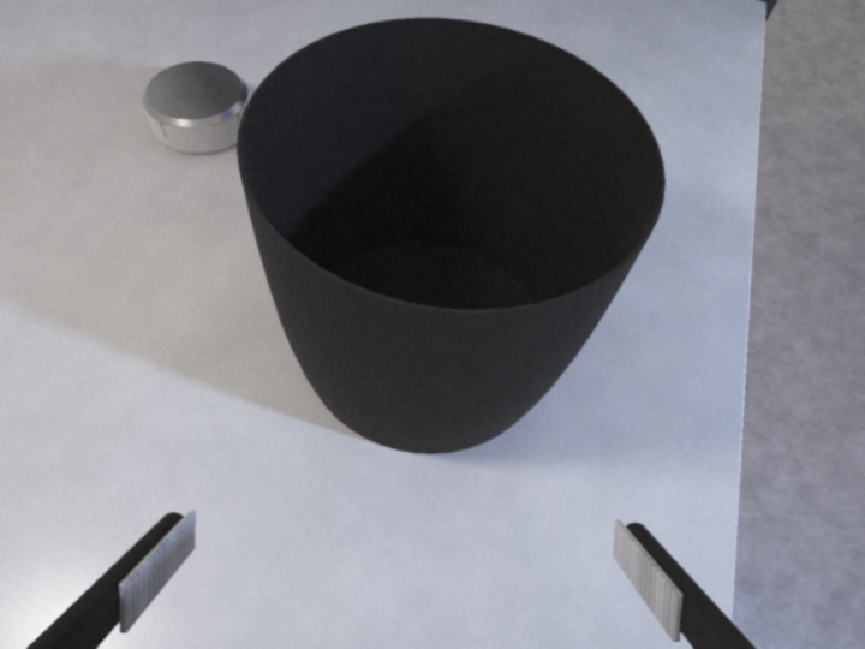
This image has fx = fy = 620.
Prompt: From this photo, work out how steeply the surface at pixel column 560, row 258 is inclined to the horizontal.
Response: About 84°.

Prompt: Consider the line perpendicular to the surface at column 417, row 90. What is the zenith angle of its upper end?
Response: About 89°.

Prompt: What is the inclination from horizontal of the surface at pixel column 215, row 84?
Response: About 0°.

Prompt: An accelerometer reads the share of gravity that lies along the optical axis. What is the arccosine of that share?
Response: About 34°.

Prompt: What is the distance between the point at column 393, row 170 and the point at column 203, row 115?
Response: About 7.2 in.

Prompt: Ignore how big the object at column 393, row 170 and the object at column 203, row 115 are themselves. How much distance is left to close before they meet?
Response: About 6.0 in.

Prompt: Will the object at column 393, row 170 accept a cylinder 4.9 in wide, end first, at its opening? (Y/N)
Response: Y.

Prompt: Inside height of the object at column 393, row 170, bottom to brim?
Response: About 6.9 in.

